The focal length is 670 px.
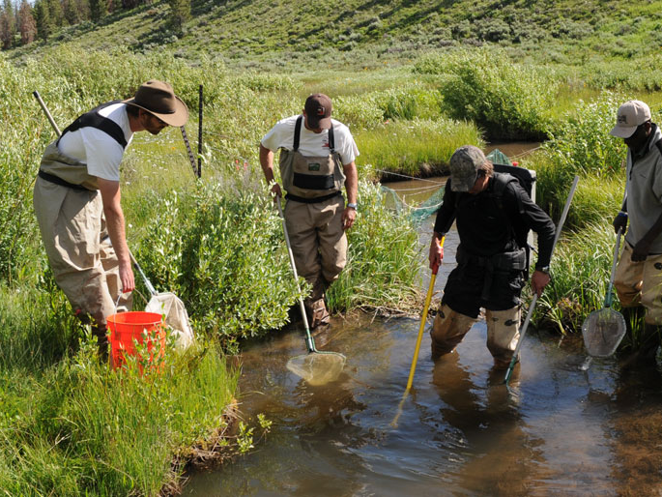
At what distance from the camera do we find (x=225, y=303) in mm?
5942

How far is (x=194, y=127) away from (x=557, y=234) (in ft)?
40.3

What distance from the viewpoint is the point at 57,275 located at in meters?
4.67

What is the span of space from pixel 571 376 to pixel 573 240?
105 inches

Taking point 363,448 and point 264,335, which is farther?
point 264,335

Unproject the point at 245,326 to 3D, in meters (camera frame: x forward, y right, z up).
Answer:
(5.84, -0.72, -0.67)

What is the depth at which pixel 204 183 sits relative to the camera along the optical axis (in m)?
6.15

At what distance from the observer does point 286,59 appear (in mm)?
68067

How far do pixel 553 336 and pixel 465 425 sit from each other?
1902 mm

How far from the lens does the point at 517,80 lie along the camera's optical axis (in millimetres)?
18550

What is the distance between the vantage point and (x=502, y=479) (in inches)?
169

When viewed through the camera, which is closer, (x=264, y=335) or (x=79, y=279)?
(x=79, y=279)

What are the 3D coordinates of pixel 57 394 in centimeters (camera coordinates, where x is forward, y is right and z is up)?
(432, -168, -91)

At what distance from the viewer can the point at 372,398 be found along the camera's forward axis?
5497 mm

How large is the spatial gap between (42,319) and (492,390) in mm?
3570

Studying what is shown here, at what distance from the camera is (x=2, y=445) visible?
4.00 meters

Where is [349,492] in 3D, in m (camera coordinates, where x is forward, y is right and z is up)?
(4.22, 0.12, -1.55)

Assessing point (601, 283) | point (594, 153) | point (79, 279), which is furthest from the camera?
point (594, 153)

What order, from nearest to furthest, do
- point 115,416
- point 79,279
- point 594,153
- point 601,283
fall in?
point 115,416 < point 79,279 < point 601,283 < point 594,153

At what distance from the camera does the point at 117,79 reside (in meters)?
22.7

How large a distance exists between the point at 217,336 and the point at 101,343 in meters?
1.12

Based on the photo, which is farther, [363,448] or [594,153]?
[594,153]

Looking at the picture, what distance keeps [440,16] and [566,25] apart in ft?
60.5
